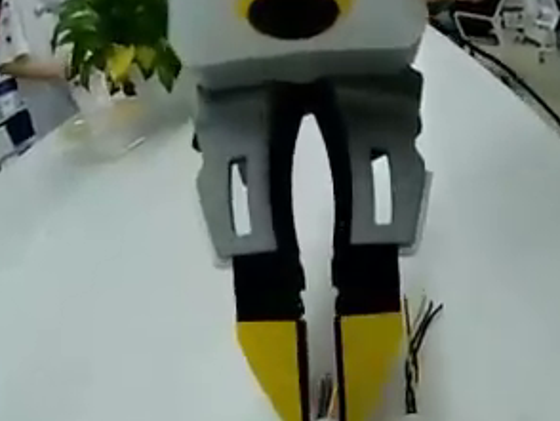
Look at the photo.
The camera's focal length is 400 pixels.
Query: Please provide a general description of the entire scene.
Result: A gripper with grey and black fingers and yellow tips extends over a white table, with thin wires in black and lighter colours near its tips. A leafy green plant in a clear container stands towards the upper left. Part of a person is visible at the left edge, and a chair appears in the background at the upper right.
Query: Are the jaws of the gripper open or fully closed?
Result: The jaws are open, with a gap between their tips.
Query: Which one is closer to the lens, the surface at (x=286, y=172) or the surface at (x=210, y=69), in this image?
Result: the surface at (x=210, y=69)
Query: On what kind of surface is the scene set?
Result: The scene is set on a smooth white tabletop.
Query: If I'm looking through this camera, how far away is the surface at (x=216, y=20) in m? A rough figure will do.
Result: 0.10 m
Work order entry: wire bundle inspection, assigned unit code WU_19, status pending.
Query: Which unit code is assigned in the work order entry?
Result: WU_19
Query: Tell me the distance from the viewpoint to the white table at (x=10, y=402). Give it in m. A rough figure will do.
Result: 0.23 m
